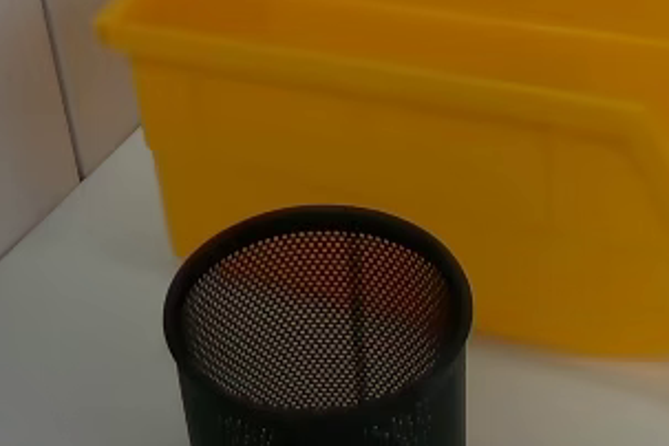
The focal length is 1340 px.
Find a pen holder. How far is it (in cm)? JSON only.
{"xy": [321, 418], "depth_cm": 33.1}
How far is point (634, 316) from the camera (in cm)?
44.6
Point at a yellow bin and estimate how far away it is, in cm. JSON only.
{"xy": [466, 98], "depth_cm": 40.6}
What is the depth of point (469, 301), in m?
0.353
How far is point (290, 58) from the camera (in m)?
0.427
